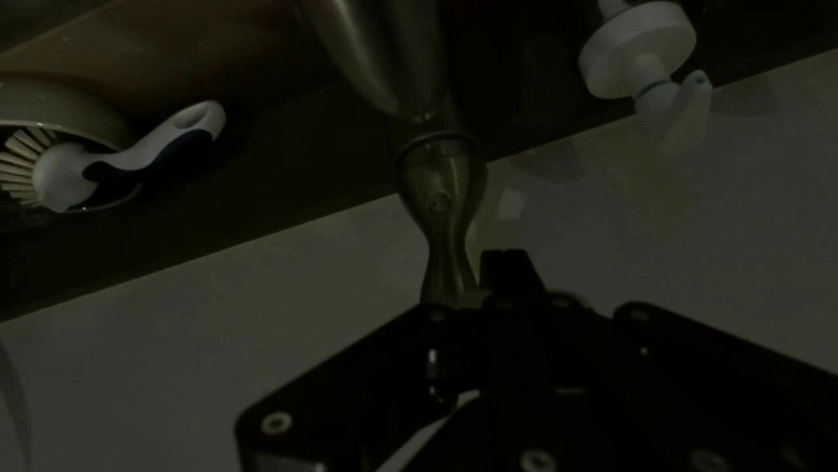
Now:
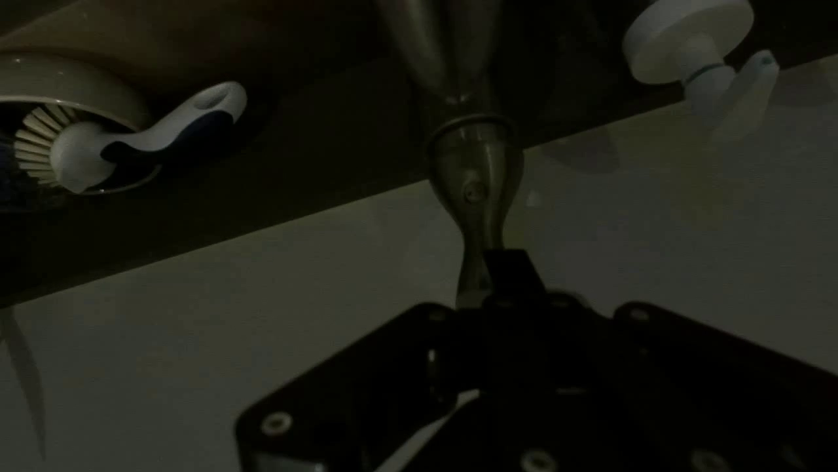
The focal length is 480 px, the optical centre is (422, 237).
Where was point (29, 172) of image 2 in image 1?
[11, 192]
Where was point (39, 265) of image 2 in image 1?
[22, 283]
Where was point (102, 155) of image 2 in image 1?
[84, 174]
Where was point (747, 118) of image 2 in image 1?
[689, 131]
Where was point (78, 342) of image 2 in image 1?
[62, 359]
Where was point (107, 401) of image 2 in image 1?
[92, 417]
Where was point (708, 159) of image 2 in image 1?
[666, 167]
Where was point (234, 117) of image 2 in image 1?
[213, 135]
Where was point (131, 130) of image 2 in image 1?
[112, 149]
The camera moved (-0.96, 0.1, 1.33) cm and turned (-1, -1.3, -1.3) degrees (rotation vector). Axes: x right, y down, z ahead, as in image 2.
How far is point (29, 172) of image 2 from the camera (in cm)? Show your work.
In image 1: (11, 192)
Lens distortion: small
With the camera's turn undone = (11, 192) rotated by (1, 1.3, 1.3) degrees = (30, 175)
Disparity in y = 175 - 172 = 3 px, too small to triangulate
Depth by eye ≈ 33.3 cm
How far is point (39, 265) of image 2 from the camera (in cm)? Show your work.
In image 1: (22, 283)
Lens distortion: small
With the camera's turn undone = (22, 283) rotated by (1, 1.3, 1.3) degrees = (40, 265)
Disparity in x = 40 - 39 = 1 px, too small to triangulate
Depth by eye ≈ 43.5 cm
